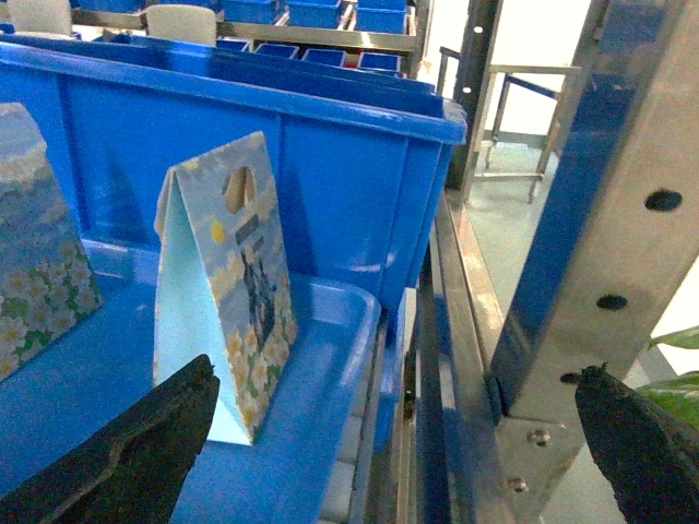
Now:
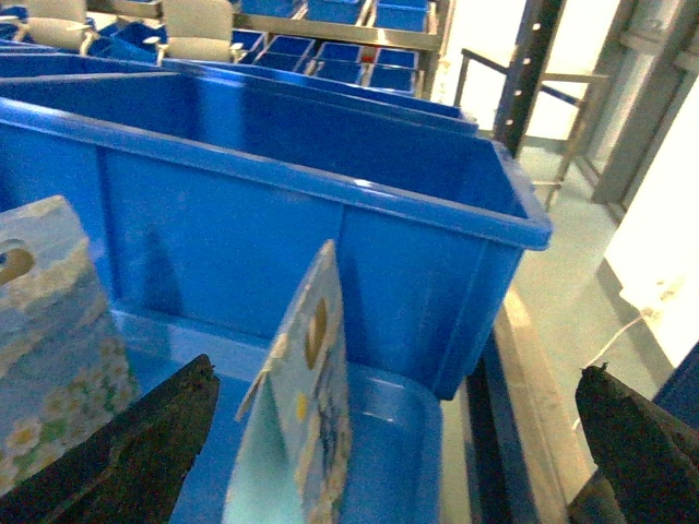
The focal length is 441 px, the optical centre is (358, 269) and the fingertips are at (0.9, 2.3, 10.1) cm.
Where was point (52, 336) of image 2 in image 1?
[13, 223]
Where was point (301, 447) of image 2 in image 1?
[218, 266]
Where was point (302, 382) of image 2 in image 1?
[218, 214]
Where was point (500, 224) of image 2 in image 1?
[417, 121]
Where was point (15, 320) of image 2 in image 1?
out of view
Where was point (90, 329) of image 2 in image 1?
[51, 228]
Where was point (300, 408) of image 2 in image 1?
[216, 233]
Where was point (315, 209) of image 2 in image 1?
[255, 122]
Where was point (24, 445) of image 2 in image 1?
out of view
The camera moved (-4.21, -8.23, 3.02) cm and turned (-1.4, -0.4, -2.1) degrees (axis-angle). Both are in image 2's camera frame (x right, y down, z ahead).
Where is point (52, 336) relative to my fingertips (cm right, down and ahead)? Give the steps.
In image 1: (13, 223)
Lens distortion: small
With the camera's turn undone = (13, 223) rotated by (1.4, 0.4, 2.1) degrees = (19, 200)
Shift in y = 200 - 336 = -136 px
Pixels from centre = 200 - 269 = -69 px
Depth = (focal length * move down - pixels from centre * move ahead) / shift = (441 * (-8.23) - (-69) * 3.02) / (-136) = (-3629.43 - (-208.38)) / (-136) = -3421.05 / (-136) = 25.2 cm
Right of the camera ≈ -17.7 cm
Down from the camera ≈ 3.9 cm
From the fingertips = (right, down, depth) - fingertips = (-17.7, 3.9, 25.2) - (0.9, 2.3, 10.1) = (-18.6, 1.6, 15.1) cm
Between the fingers? no
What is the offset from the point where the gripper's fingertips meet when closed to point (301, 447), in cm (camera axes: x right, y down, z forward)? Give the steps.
In image 1: (218, 266)
Lens distortion: small
With the camera's turn undone = (218, 266) rotated by (1.4, 0.4, 2.1) degrees = (222, 250)
Shift in y = 250 - 447 = -197 px
Pixels from centre = 250 - 269 = -19 px
Depth = (focal length * move down - pixels from centre * move ahead) / shift = (441 * (-8.23) - (-19) * 3.02) / (-197) = (-3629.43 - (-57.38)) / (-197) = -3572.05 / (-197) = 18.1 cm
Right of the camera = (x - centre x) * depth / focal length = (301 - 358) * 18.1 / 441 = -2.3 cm
Down from the camera = (y - centre y) * depth / focal length = (447 - 269) * 18.1 / 441 = 7.3 cm
From the fingertips = (right, down, depth) - fingertips = (-2.3, 7.3, 18.1) - (0.9, 2.3, 10.1) = (-3.2, 5.0, 8.0) cm
Between the fingers? no
